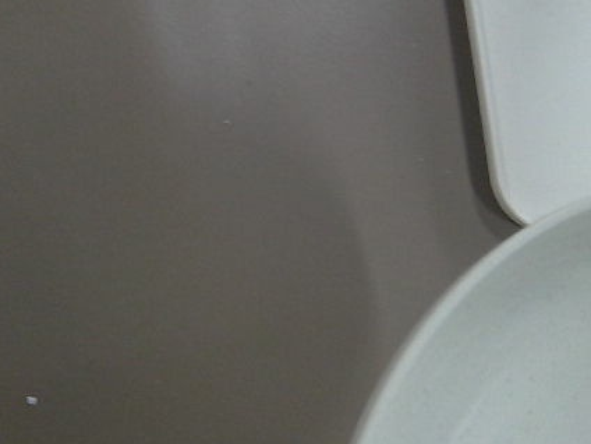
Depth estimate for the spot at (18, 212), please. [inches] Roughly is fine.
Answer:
12 in.
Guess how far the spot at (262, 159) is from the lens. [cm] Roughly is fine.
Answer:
34 cm.
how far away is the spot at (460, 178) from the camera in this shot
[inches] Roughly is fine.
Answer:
14 in.
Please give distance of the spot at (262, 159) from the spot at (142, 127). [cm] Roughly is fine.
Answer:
6 cm.
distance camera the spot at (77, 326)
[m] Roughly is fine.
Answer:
0.30 m.
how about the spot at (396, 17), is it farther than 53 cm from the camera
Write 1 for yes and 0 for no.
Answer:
0
